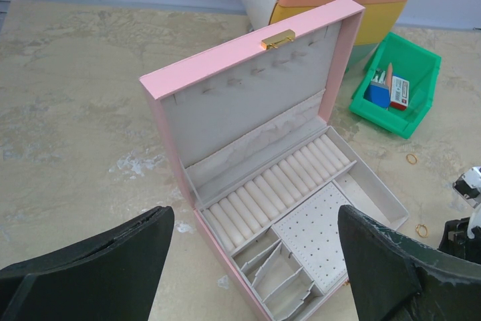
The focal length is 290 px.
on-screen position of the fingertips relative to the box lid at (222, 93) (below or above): below
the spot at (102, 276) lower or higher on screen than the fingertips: lower
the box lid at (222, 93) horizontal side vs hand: left
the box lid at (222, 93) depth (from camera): 260 millimeters
